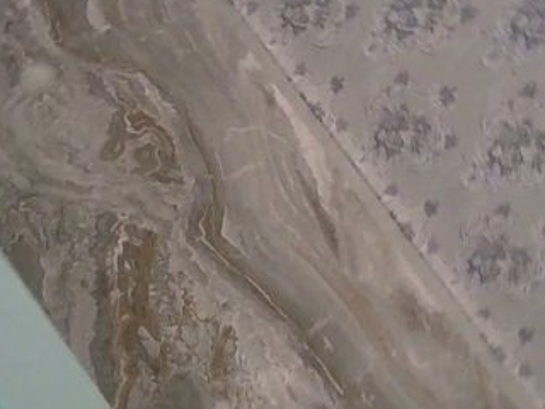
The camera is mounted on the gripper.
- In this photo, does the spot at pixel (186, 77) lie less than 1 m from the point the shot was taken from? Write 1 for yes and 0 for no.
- 1
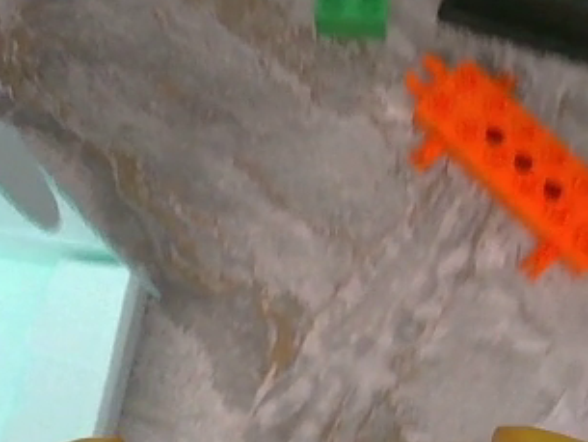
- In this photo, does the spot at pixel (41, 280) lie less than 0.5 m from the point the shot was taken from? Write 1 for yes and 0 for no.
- 1
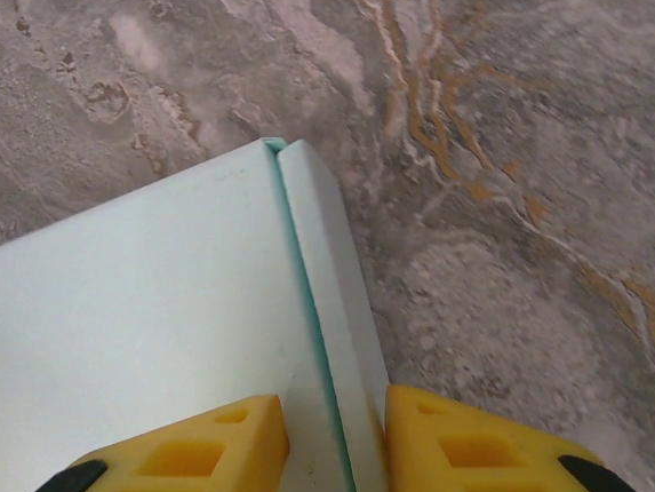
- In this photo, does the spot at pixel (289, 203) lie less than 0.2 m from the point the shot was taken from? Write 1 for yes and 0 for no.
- 1
